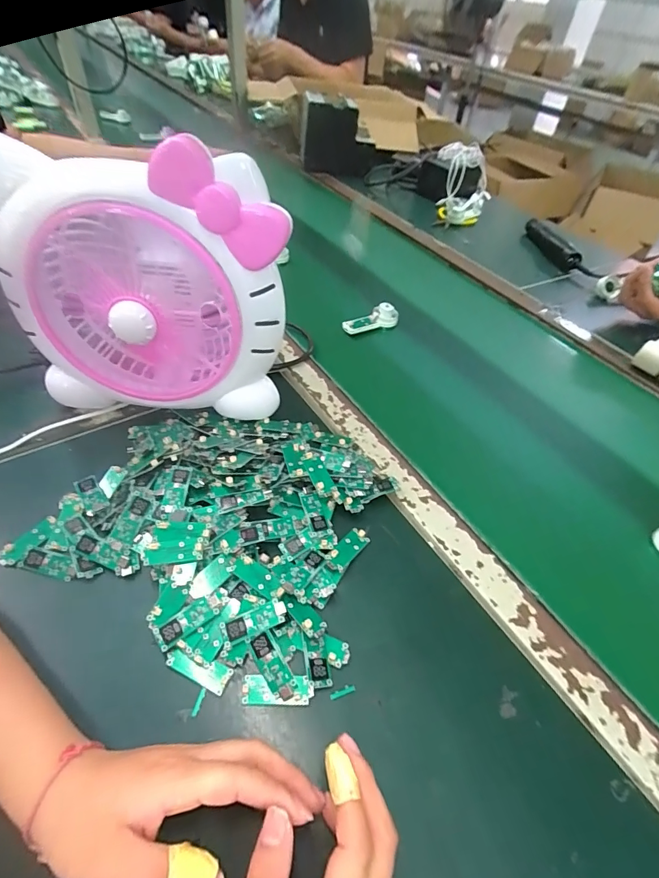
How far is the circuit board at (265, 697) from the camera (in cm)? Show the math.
Edges: (241, 690), (314, 692)
Real span across the view ≈ 5.4 cm
Apparent span = √((314 − 241)² + (692 − 690)²) = 73 px
Focal length ≈ 420 px
Depth = focal length × real span / apparent span = 420 × 5.4 / 73 = 31.1 cm
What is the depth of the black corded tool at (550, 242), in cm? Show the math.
Edges: (526, 222), (579, 268)
Real span across the view ≈ 14.8 cm
Apparent span = √((579 − 526)² + (268 − 222)²) = 70 px
Depth = focal length × real span / apparent span = 420 × 14.8 / 70 = 88.8 cm
